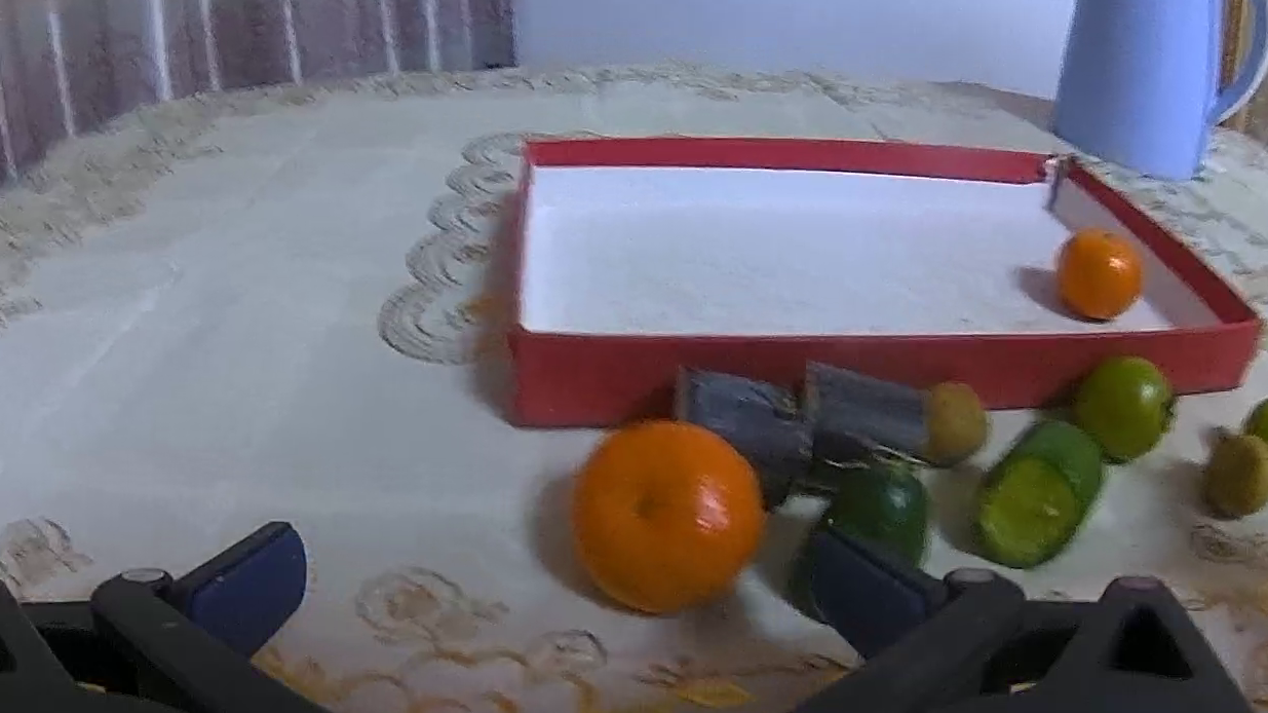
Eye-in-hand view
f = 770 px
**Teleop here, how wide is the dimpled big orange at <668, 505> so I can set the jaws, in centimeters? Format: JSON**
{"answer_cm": 4.3}

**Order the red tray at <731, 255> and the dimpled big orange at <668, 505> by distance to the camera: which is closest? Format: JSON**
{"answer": "dimpled big orange"}

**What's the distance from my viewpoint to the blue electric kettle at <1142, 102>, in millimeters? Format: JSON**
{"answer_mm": 467}

